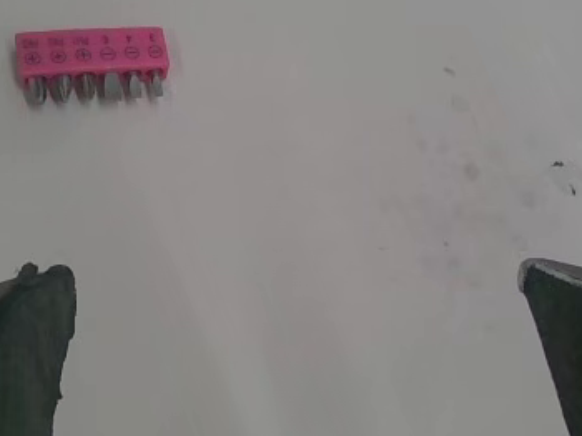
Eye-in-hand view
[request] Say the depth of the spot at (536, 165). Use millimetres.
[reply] 262 millimetres
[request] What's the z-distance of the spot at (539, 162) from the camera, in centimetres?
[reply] 26.4 centimetres
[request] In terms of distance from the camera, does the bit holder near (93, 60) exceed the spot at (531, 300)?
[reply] yes
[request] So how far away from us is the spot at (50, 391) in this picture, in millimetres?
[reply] 88 millimetres
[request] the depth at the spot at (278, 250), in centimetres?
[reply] 21.0 centimetres
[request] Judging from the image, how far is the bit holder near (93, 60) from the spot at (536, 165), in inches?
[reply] 6.8 inches
